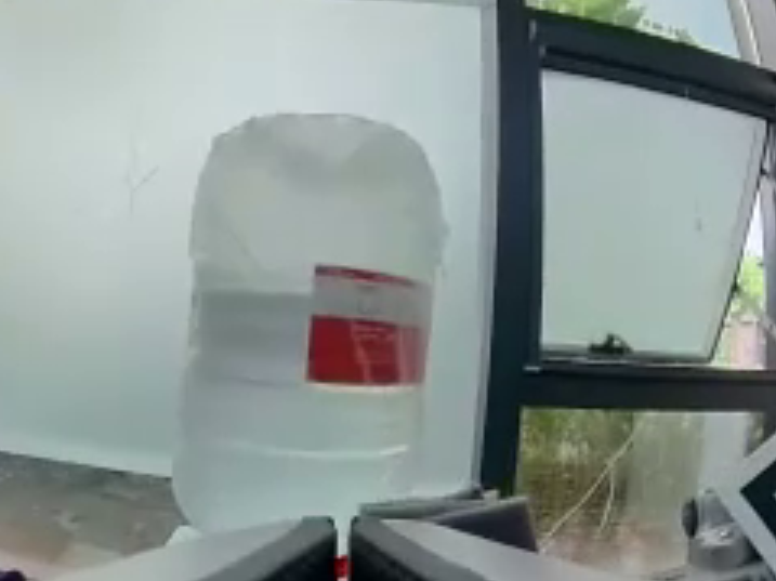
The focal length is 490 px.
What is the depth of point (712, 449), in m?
1.058
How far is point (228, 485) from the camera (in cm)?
40.5
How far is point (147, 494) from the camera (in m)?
1.041
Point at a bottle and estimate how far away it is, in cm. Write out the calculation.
Pixel: (316, 219)
Opposite edges: (191, 317), (428, 335)
Span in pixels = √((428 - 191)² + (335 - 317)²) = 238 px
Physical span ≈ 22.0 cm
Distance = focal length · physical span / span in pixels = 490 · 22.0 / 238 = 45.3 cm
